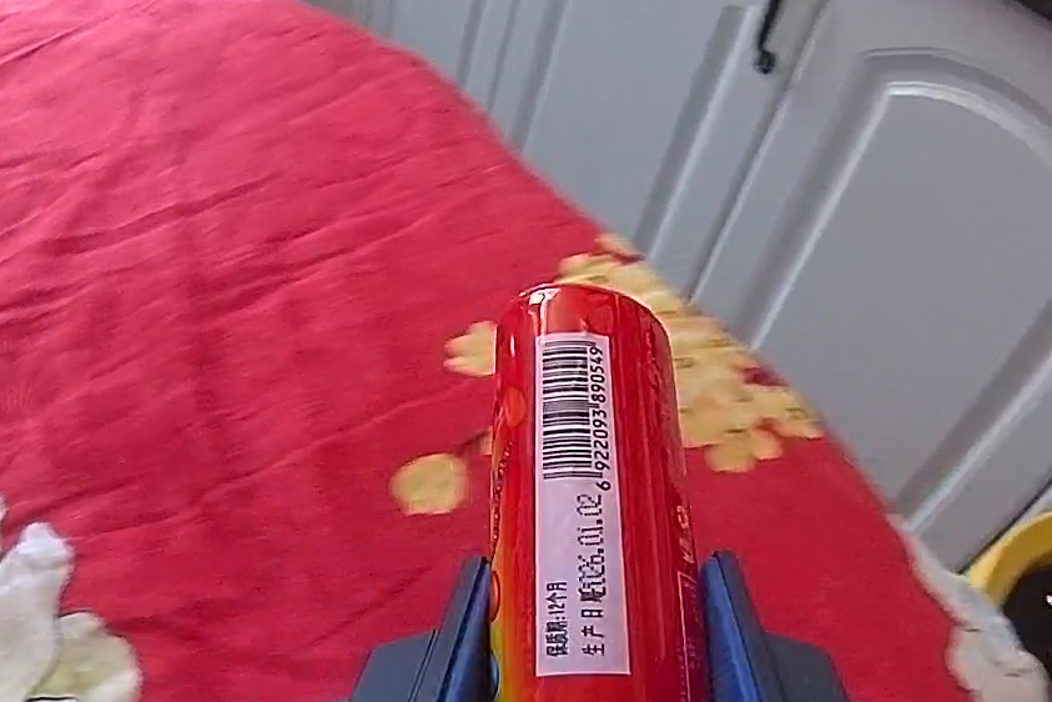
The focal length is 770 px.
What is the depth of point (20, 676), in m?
0.117
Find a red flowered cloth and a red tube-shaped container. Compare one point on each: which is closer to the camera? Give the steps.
Red flowered cloth: pixel (91, 206), depth: about 21.2 cm
Red tube-shaped container: pixel (588, 531), depth: about 10.8 cm
Comparison: 10.8 < 21.2
Answer: red tube-shaped container
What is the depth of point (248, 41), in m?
0.309
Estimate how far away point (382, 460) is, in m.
0.186
